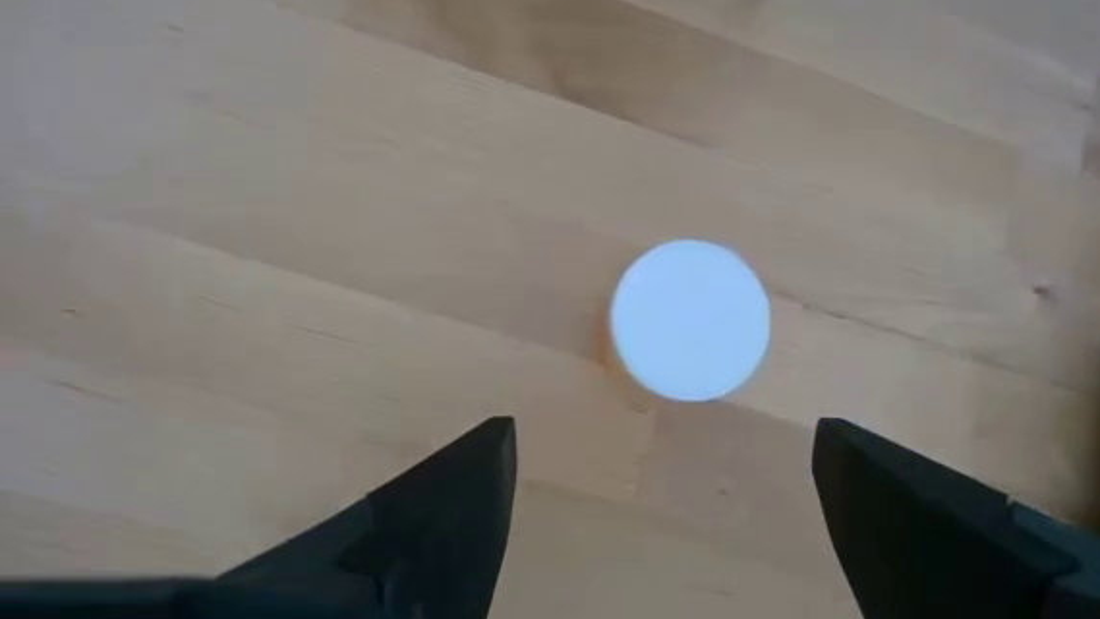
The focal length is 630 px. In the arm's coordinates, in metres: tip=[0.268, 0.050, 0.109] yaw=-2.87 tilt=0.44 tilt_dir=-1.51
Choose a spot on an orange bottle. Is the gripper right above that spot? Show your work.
Orange bottle: at (689, 322)
Where the gripper would land: (609, 400)
Gap right in the image ≈ 0.016 m
Gap up in the image ≈ 0.024 m
Image right, in the arm's axes = (cos(yaw), sin(yaw)) = (cos(-2.87), sin(-2.87)) = (-0.963, -0.268)
Image up, in the arm's axes = (-sin(yaw), cos(yaw)) = (0.268, -0.963)
Move = gap right × image right + gap up × image up = 0.016 × (-0.963, -0.268) + 0.024 × (0.268, -0.963) = (-0.009, -0.027) m
Target = tip + move = (0.268, 0.050) + (-0.009, -0.027) = (0.259, 0.023) m
Length of the move = √((-0.009)² + (-0.027)²) = 0.028 m
Lined up (within 0.02 m)? 0.028 ≥ 0.02, so no
